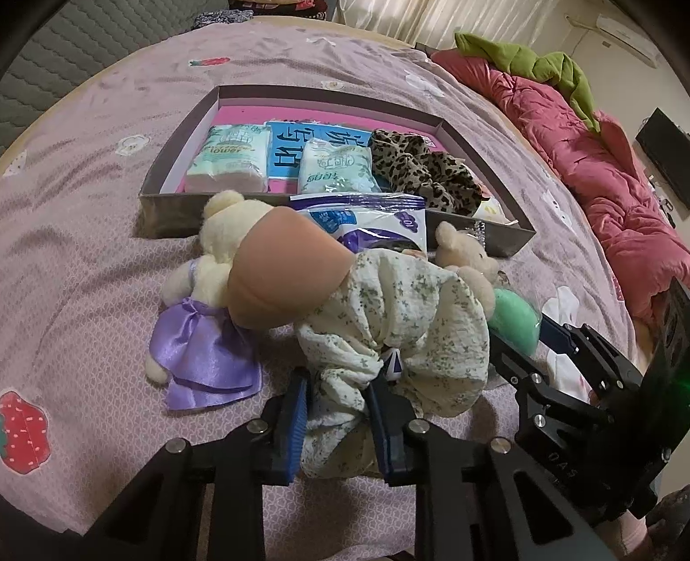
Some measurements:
[INFO] distance the spot at pixel 127,309 to the blue booklet at pixel 289,145: 19.3 cm
[INFO] pixel of the shallow grey box: 174,207
[INFO] the spot at pixel 323,154 z-depth: 18.3 cm
[INFO] pixel of the purple dress: 205,353
